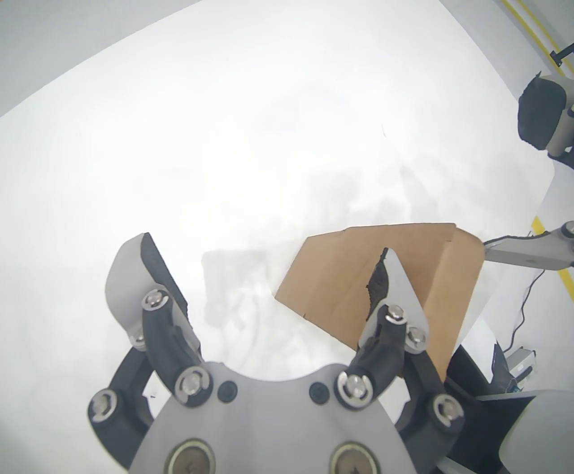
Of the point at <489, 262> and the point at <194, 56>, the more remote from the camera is the point at <489, 262>.
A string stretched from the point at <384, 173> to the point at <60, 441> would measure 48 cm.
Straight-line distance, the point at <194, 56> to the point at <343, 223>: 28 cm.
